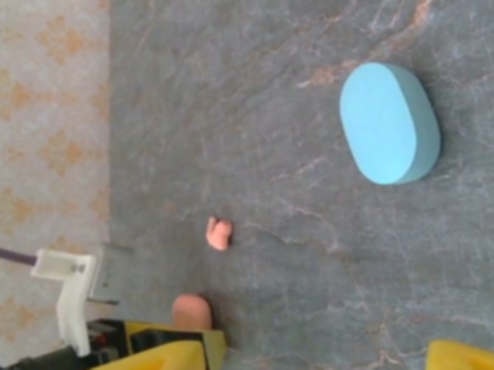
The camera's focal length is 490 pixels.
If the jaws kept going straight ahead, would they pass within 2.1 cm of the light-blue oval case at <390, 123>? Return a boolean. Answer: false
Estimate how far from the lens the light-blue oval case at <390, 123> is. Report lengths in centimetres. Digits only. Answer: 22.3
